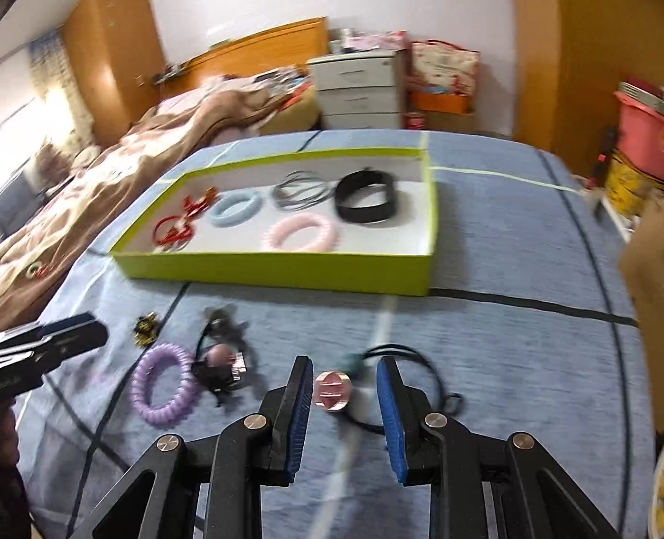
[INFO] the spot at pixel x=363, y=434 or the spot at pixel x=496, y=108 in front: the spot at pixel x=363, y=434
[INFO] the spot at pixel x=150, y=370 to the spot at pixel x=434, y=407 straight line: 172mm
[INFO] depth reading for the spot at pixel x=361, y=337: 156mm
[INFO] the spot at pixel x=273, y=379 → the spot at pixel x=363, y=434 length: 56mm
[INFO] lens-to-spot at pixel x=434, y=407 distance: 120mm
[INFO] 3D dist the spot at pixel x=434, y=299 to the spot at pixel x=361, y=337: 49mm
